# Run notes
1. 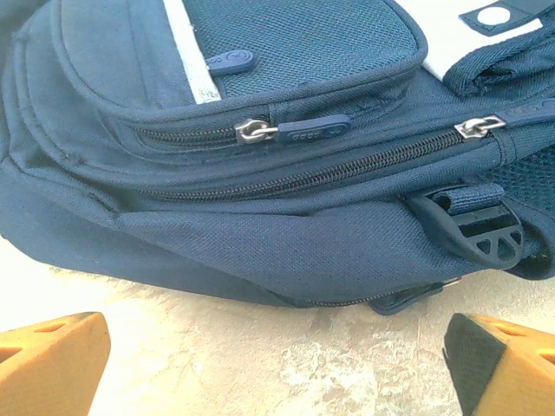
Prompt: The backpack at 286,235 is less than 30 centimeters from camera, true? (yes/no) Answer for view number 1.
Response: Yes

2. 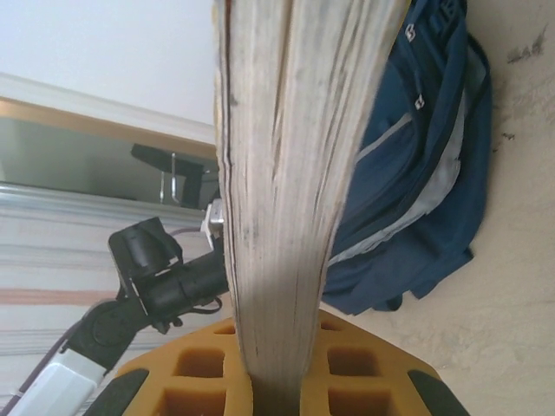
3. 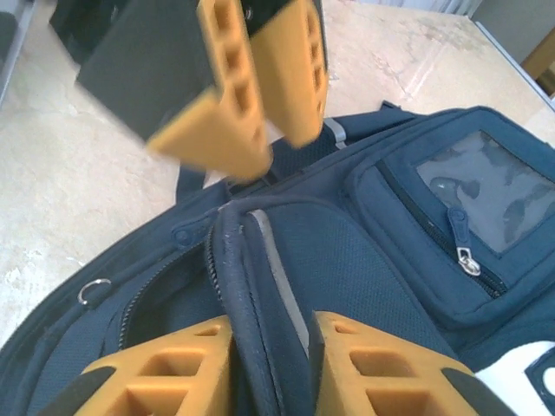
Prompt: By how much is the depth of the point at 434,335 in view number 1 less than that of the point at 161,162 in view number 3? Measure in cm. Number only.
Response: 18.0

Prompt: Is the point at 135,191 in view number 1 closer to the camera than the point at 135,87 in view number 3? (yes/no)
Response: No

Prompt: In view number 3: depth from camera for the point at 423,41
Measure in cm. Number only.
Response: 52.0

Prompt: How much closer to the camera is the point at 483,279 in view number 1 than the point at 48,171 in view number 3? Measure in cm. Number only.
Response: 13.7

